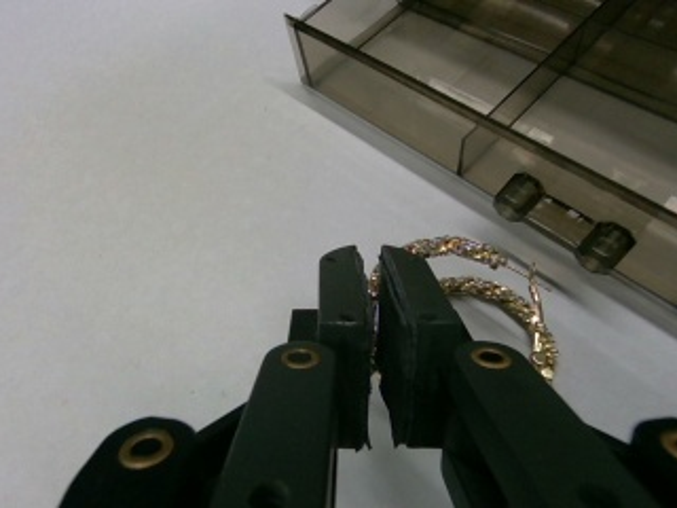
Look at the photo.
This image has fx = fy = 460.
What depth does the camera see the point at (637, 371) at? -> The camera is 0.116 meters from the point at (637, 371).
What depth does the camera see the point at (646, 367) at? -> The camera is 0.116 meters from the point at (646, 367).
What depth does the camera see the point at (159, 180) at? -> The camera is 0.169 meters from the point at (159, 180).
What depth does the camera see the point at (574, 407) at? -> The camera is 0.113 meters from the point at (574, 407).
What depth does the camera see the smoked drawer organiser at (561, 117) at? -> The camera is 0.160 meters from the smoked drawer organiser at (561, 117).
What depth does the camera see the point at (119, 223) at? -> The camera is 0.161 meters from the point at (119, 223).
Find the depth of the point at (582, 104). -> That's 0.161 meters.
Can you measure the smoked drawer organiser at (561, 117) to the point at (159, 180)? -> 0.145 meters
